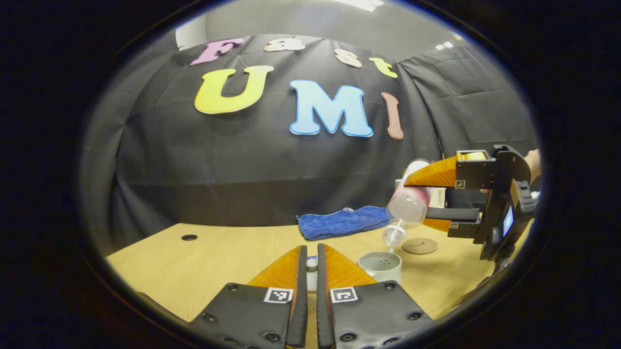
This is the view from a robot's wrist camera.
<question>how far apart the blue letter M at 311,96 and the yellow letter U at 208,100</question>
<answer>0.442 metres</answer>
